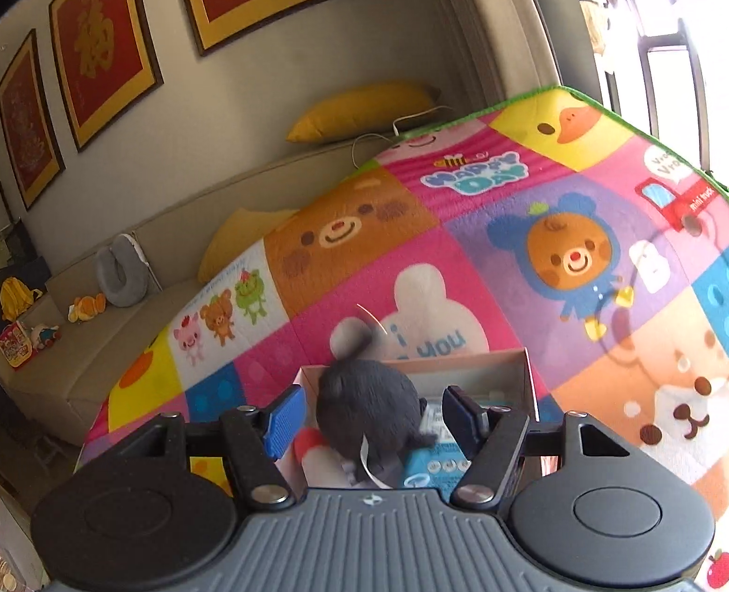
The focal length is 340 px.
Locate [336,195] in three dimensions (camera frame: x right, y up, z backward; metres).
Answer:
(-0.037, 0.133, -0.450)

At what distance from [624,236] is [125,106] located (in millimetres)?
1727

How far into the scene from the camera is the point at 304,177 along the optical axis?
94.8 centimetres

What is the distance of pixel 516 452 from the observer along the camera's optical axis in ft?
0.218

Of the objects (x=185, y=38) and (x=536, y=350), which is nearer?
(x=536, y=350)

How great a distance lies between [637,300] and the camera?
255 millimetres

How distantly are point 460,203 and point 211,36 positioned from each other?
122.9cm

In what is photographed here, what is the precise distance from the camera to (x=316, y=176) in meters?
0.941

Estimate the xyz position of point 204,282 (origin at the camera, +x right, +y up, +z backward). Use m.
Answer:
(-0.463, 0.041, -0.933)

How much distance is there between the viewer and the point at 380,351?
13.19 inches

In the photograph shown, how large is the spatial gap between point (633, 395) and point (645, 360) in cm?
3.8

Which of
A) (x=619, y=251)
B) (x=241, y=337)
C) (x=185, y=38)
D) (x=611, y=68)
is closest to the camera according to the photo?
(x=619, y=251)

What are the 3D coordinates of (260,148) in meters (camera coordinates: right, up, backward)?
(-0.376, 0.533, -1.135)

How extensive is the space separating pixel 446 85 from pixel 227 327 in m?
0.991

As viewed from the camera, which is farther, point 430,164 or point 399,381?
point 430,164

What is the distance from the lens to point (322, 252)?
0.385m

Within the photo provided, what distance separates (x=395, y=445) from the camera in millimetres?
227

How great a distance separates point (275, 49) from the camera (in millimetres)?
954

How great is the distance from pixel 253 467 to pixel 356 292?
11.53 inches

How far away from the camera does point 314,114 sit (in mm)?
848

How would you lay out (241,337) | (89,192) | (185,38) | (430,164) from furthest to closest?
(89,192) → (185,38) → (430,164) → (241,337)

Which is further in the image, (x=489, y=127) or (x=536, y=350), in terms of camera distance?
(x=489, y=127)

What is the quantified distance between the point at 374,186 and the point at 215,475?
1.290 ft
